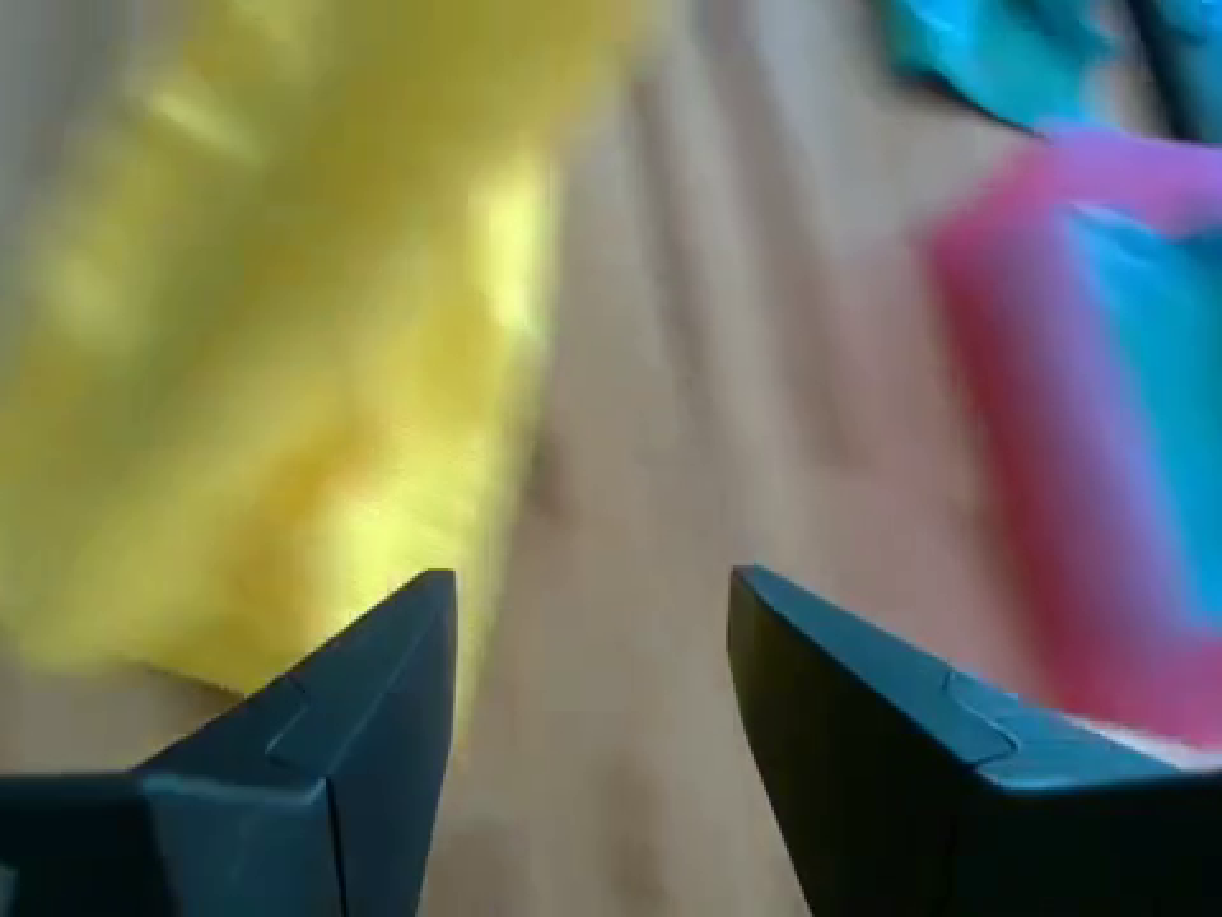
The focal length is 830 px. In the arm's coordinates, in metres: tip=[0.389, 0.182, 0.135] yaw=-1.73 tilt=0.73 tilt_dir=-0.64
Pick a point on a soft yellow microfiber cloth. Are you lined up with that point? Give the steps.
Soft yellow microfiber cloth: at (230, 447)
Where the gripper would land if lowered vertically: (358, 650)
Gap right in the image: about -0.040 m
Gap up in the image: about 0.055 m
Image right, in the arm's axes = (cos(yaw), sin(yaw)) = (cos(-1.73), sin(-1.73)) = (-0.159, -0.987)
Image up, in the arm's axes = (-sin(yaw), cos(yaw)) = (0.987, -0.159)
Move = gap right * image right + gap up * image up = -0.040 * (-0.159, -0.987) + 0.055 * (0.987, -0.159) = (0.061, 0.031) m
Goal = tip + move = (0.389, 0.182) + (0.061, 0.031) = (0.450, 0.213) m
Length of the move = sqrt(0.061^2 + 0.031^2) = 0.068 m
Lined up (within 0.02 m)? 0.068 >= 0.02, so no
